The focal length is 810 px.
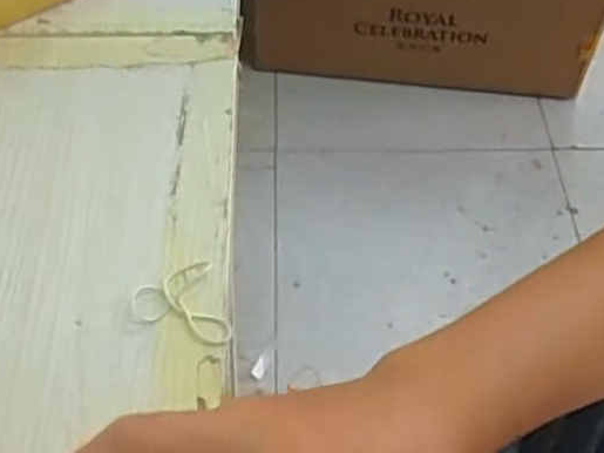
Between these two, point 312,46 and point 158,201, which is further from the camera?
point 312,46

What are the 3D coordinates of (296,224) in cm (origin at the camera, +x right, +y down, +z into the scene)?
(-1.0, -0.3, 123.8)

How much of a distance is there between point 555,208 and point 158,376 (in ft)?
3.478

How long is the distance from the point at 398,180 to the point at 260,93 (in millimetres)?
283

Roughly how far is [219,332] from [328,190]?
38.38 inches

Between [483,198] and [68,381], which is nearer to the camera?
[68,381]

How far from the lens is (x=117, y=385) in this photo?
306 mm

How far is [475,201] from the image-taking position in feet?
4.152

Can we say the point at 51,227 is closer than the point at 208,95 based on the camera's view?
Yes

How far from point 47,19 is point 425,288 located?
0.840m

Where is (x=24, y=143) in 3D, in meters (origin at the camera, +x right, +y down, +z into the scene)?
(-0.131, -0.039, 0.375)

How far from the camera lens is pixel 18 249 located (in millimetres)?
339

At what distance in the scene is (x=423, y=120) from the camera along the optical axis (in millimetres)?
1374

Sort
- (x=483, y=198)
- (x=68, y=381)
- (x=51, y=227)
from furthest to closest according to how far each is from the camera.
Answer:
(x=483, y=198)
(x=51, y=227)
(x=68, y=381)

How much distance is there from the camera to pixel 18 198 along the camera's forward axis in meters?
0.356

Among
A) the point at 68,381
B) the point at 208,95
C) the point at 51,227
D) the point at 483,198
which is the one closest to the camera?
the point at 68,381

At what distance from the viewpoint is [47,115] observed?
0.384 meters

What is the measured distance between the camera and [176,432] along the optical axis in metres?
0.221

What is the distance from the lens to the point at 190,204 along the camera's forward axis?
0.355 meters

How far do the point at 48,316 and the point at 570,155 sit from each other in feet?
3.686

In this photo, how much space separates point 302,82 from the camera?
1405 mm

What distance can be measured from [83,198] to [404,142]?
103.4cm

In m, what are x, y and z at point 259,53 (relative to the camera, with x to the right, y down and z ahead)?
(-0.072, -0.296, 1.375)
